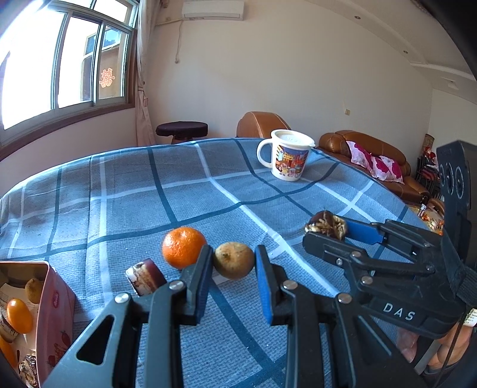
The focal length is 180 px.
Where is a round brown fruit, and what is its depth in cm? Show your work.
Position in the image: (234, 259)
Edge pixels: (234, 241), (234, 279)
Span in pixels = 279 - 241 = 38 px
Physical span: about 2.4 cm
Depth = focal length * physical span / span in pixels = 180 * 2.4 / 38 = 11.4 cm
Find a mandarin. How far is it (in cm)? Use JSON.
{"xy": [182, 244], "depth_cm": 16.8}
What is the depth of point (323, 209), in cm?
30.9
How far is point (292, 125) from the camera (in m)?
2.284
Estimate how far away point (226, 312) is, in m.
0.146
